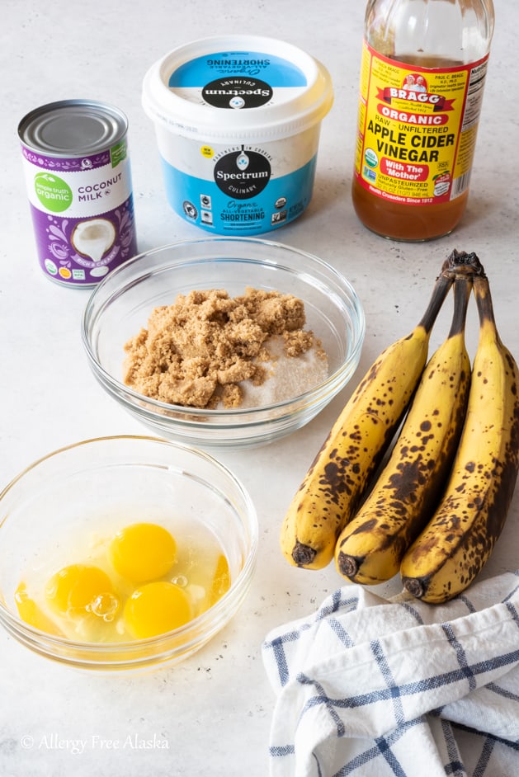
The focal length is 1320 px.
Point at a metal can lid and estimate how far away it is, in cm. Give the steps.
Position in the image: (73, 128)
Opposite edges: (18, 131), (127, 124)
Apparent span = sqrt((127 - 18)**2 + (131 - 124)**2) = 109 px
Actual span ~ 7.1 cm
Distance from the camera = focal length * actual span / apparent span = 1320 * 7.1 / 109 = 86.0 cm
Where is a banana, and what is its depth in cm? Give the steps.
Position in the image: (412, 463)
Opposite edges: (365, 584), (471, 277)
Apparent span = sqrt((471 - 365)**2 + (584 - 277)**2) = 325 px
Actual span ~ 17.9 cm
Distance from the camera = focal length * actual span / apparent span = 1320 * 17.9 / 325 = 72.7 cm
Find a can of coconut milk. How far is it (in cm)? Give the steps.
Position in the image: (79, 189)
Opposite edges: (69, 100), (89, 284)
Apparent span = sqrt((89 - 69)**2 + (284 - 100)**2) = 185 px
Actual span ~ 12.2 cm
Distance from the camera = focal length * actual span / apparent span = 1320 * 12.2 / 185 = 87.0 cm
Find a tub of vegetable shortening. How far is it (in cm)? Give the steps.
Position in the image: (238, 129)
Opposite edges: (232, 35), (243, 233)
Apparent span = sqrt((243 - 232)**2 + (233 - 35)**2) = 198 px
Actual span ~ 13.8 cm
Distance from the camera = focal length * actual span / apparent span = 1320 * 13.8 / 198 = 92.0 cm
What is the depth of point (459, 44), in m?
0.871
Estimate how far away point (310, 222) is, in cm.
98.8
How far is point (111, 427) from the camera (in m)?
0.831
